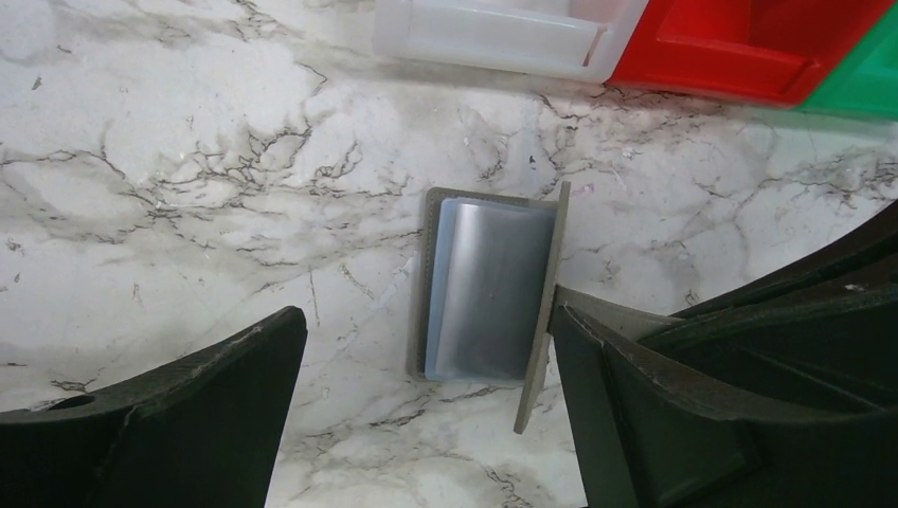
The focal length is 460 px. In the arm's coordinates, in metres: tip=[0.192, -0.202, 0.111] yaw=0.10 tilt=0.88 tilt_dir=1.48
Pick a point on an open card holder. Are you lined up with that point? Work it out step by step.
Open card holder: at (487, 292)
Going straight down, the gripper lands at: (396, 291)
Error right in the picture ≈ 0.041 m
Error up in the picture ≈ 0.001 m
Picture right, in the arm's axes = (cos(yaw), sin(yaw)) = (cos(0.10), sin(0.10)) = (0.995, 0.100)
Picture up, in the arm's axes = (-sin(yaw), cos(yaw)) = (-0.100, 0.995)
Move = error right · picture right + error up · picture up = 0.041 · (0.995, 0.100) + 0.001 · (-0.100, 0.995) = (0.041, 0.005) m
Target = tip + move = (0.192, -0.202) + (0.041, 0.005) = (0.233, -0.197) m
Distance to move = √(0.041² + 0.005²) = 0.041 m
Lined up (within 0.02 m)? 0.041 ≥ 0.02, so no
